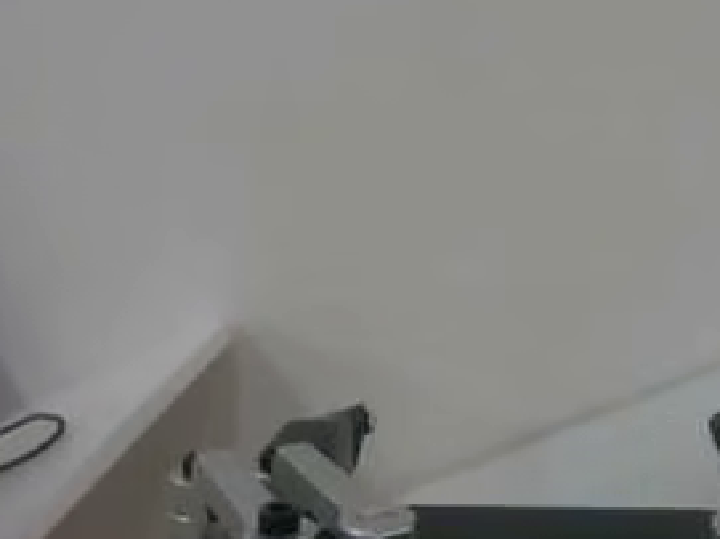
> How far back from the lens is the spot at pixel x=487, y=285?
0.730 metres
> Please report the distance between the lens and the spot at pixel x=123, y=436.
0.607 metres
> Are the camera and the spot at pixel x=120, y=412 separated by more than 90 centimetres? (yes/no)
no
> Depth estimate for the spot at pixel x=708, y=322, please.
0.689 metres
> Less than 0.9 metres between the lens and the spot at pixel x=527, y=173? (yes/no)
yes
